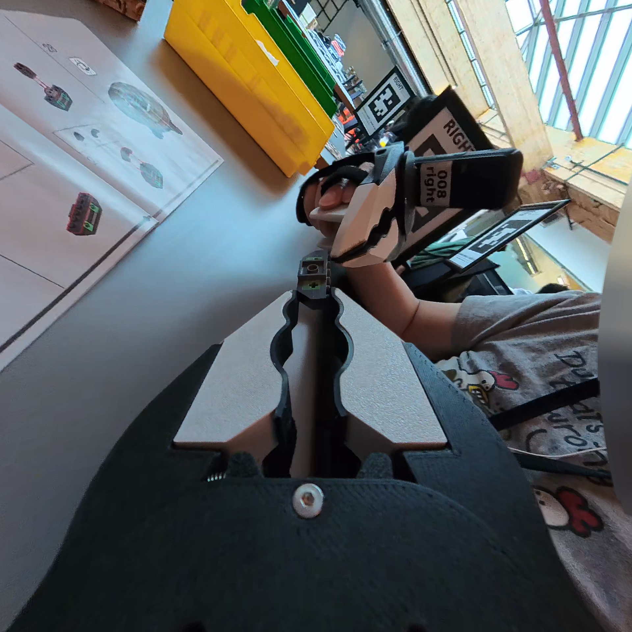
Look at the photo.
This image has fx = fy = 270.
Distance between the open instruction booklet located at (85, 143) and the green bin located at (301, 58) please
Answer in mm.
648
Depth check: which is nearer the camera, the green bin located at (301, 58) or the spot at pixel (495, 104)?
green bin located at (301, 58)
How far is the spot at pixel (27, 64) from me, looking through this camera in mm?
201
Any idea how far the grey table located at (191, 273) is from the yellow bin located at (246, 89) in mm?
389
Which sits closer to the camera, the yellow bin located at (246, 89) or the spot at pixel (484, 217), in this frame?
yellow bin located at (246, 89)
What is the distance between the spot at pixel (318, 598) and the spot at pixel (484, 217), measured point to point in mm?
5906
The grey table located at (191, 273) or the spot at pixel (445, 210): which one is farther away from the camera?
spot at pixel (445, 210)
